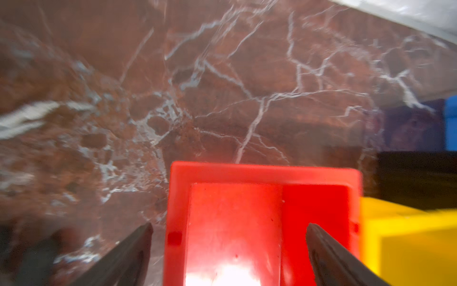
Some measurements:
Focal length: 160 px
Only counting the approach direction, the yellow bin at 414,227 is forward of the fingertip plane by 1.2cm.
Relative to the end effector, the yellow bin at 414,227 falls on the right.
